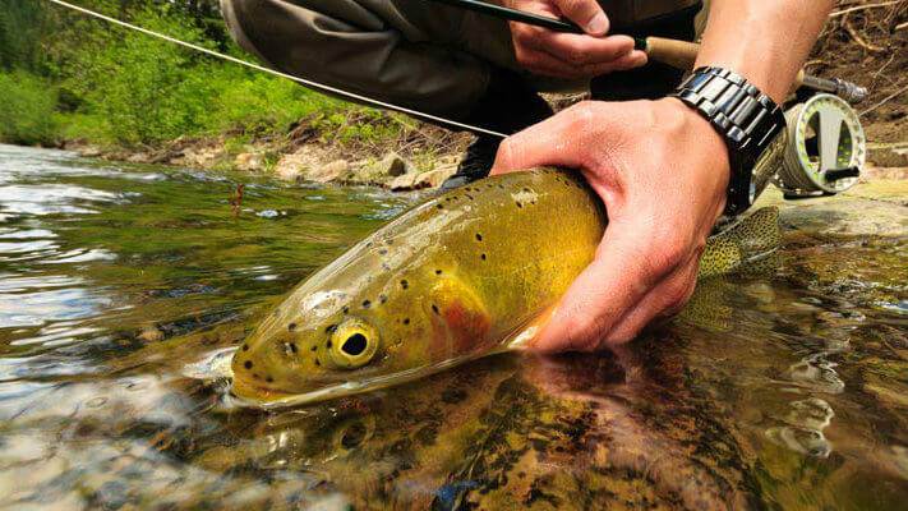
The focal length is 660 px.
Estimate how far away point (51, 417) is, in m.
0.22
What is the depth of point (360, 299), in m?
0.26
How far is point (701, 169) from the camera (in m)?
0.28
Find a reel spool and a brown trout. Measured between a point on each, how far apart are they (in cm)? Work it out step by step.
Reel spool: pixel (821, 148), depth ≈ 49.7 cm
Brown trout: pixel (443, 288), depth ≈ 27.2 cm
Gap in the image plane ≈ 29.8 cm
Depth gap = 49.7 − 27.2 = 22.5 cm
Straight-line distance = √(gap in the image plane² + depth gap²) = √(29.8² + 22.5²) = 37.3 cm
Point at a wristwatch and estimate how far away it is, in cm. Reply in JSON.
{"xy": [738, 129], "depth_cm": 28.7}
